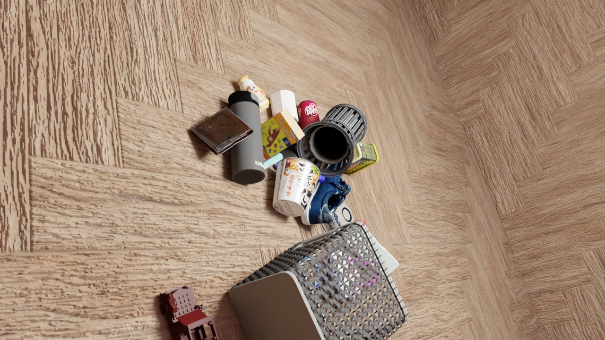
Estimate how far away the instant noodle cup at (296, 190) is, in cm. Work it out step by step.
Edge pixels: (302, 158), (284, 215)
Real size across the line of sight ≈ 15.9 cm
Size in pixels = √((302 - 284)² + (215 - 158)²) = 60 px
Focal length ≈ 430 px
Distance from the camera = focal length × real size / size in pixels = 430 × 15.9 / 60 = 114.0 cm
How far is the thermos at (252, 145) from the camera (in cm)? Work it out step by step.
Edge pixels: (245, 90), (248, 184)
Real size across the line of sight ≈ 24.3 cm
Size in pixels = √((248 - 245)² + (184 - 90)²) = 94 px
Distance from the camera = focal length × real size / size in pixels = 430 × 24.3 / 94 = 111.2 cm
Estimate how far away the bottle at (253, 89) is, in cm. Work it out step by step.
Edge pixels: (241, 77), (267, 107)
Real size across the line of sight ≈ 11.4 cm
Size in pixels = √((267 - 241)² + (107 - 77)²) = 40 px
Distance from the camera = focal length × real size / size in pixels = 430 × 11.4 / 40 = 122.5 cm
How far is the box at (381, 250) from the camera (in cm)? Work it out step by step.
Edge pixels: (323, 223), (394, 271)
Real size across the line of sight ≈ 24.7 cm
Size in pixels = √((394 - 323)² + (271 - 223)²) = 86 px
Distance from the camera = focal length × real size / size in pixels = 430 × 24.7 / 86 = 123.5 cm
